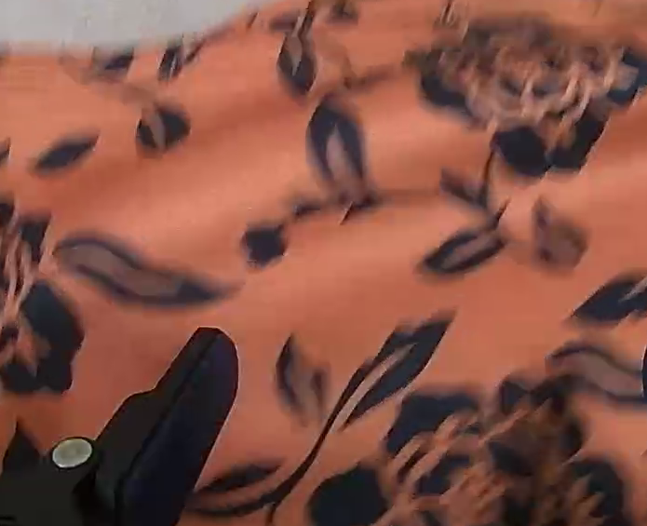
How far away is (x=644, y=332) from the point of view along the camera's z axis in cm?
15.3

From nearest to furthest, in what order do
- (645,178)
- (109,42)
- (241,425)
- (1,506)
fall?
(1,506), (241,425), (645,178), (109,42)

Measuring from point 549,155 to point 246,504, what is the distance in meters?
0.147

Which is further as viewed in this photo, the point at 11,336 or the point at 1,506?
the point at 11,336

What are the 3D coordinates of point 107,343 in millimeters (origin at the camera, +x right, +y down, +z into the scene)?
(-61, 23, 152)

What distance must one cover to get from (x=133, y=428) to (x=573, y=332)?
0.122 meters

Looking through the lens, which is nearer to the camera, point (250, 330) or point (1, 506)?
point (1, 506)

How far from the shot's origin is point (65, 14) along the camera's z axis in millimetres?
272

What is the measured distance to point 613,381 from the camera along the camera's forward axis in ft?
0.474

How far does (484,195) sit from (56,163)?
0.465 feet

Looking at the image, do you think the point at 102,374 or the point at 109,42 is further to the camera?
the point at 109,42

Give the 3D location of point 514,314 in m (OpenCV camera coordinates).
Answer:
(0.054, 0.016, 0.158)

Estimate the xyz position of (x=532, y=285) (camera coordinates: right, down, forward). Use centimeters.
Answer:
(6.1, 0.8, 16.2)

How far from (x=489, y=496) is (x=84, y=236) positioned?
0.134 meters

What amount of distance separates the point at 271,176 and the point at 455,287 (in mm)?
64

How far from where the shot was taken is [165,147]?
180mm

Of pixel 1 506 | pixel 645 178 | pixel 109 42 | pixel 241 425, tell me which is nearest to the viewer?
pixel 1 506

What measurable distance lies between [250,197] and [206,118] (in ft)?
0.121

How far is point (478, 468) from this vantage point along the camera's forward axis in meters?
0.137

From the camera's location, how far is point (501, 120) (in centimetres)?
18.8

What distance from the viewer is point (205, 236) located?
0.166 m

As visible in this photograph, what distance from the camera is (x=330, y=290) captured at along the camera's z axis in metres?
0.162

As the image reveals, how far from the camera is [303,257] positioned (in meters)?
0.165
